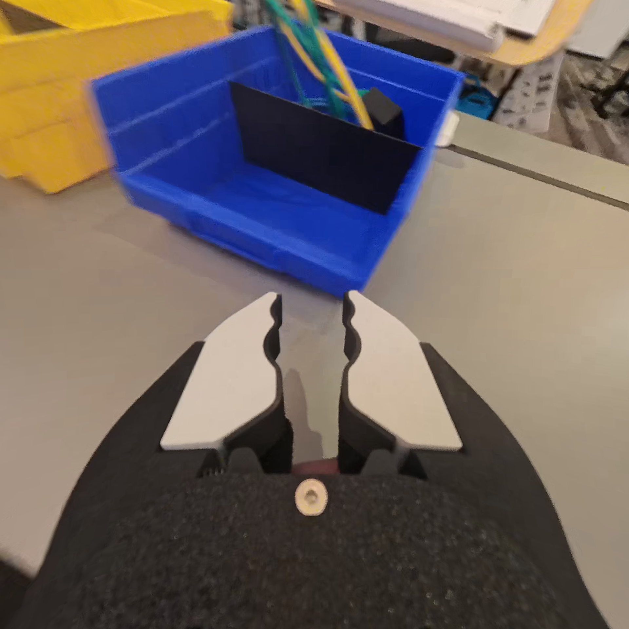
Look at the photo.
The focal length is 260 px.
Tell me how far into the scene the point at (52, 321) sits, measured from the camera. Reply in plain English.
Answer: It's roughly 7.3 in from the lens.
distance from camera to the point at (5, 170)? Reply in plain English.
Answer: Looks like 8.5 in.
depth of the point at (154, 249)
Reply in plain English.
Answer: It's roughly 9.1 in from the lens.
